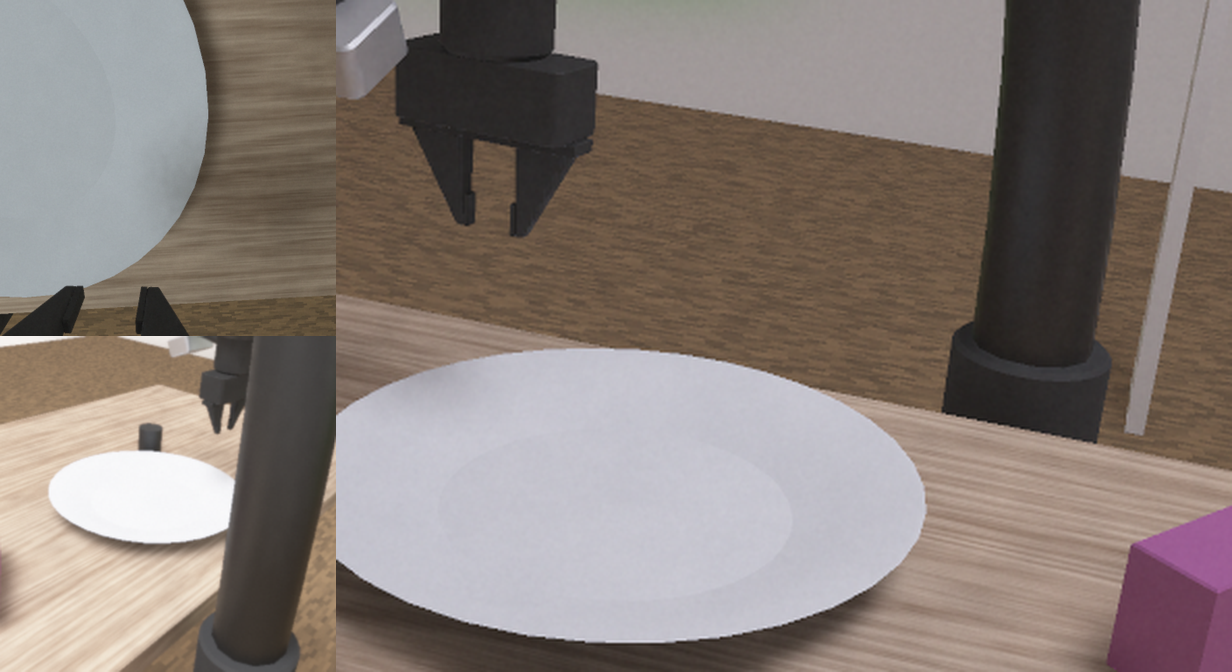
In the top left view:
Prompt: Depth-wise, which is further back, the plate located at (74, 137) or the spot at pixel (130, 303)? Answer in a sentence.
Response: The farther one is the spot at pixel (130, 303).

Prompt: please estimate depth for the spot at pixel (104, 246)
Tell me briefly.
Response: Estimated at 0.206 m.

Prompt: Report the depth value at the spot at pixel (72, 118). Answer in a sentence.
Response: The spot at pixel (72, 118) sits about 0.183 m away.

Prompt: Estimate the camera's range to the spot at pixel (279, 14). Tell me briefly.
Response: Approximately 0.159 m.

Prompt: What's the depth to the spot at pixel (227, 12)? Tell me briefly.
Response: Maybe 0.160 m.

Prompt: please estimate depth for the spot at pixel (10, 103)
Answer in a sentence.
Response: Its depth is about 0.181 m.

